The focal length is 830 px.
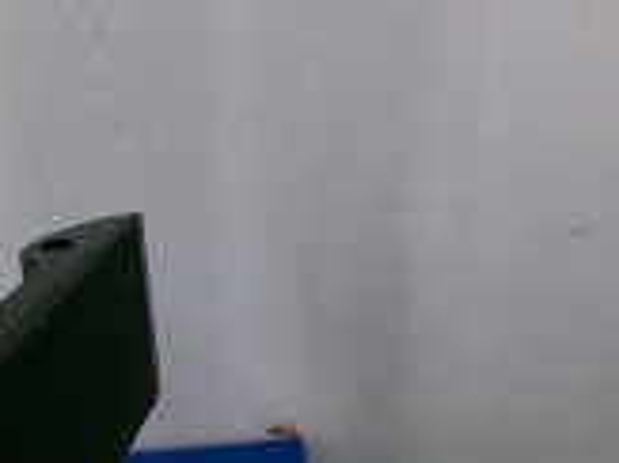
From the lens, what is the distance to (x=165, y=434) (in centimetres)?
24.5

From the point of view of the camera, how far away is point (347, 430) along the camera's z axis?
24.3 cm

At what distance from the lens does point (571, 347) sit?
23.4 cm

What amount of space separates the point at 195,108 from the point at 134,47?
0.020 m

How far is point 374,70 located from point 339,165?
2.6 centimetres

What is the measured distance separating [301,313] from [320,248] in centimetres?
2.0

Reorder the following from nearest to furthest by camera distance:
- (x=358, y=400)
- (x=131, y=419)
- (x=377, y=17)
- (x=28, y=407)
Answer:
(x=28, y=407)
(x=131, y=419)
(x=377, y=17)
(x=358, y=400)

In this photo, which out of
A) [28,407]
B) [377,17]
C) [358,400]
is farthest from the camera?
[358,400]

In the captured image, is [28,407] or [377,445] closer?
[28,407]

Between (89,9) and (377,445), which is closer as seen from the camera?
(89,9)

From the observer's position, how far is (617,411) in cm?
24.0

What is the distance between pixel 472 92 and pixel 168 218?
0.086m

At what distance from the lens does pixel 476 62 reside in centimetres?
20.9

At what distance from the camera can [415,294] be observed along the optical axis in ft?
0.752

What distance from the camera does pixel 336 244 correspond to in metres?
0.225

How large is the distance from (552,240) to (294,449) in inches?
3.73

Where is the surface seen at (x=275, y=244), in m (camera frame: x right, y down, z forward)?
(-0.009, 0.004, 0.225)

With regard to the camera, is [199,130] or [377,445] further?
[377,445]

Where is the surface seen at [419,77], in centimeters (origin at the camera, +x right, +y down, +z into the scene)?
(2.9, -3.9, 21.0)

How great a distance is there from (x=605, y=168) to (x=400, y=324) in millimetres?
71

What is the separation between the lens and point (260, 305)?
0.759 feet

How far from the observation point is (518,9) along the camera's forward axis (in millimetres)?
204

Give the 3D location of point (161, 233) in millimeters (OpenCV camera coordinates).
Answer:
(-39, 1, 225)
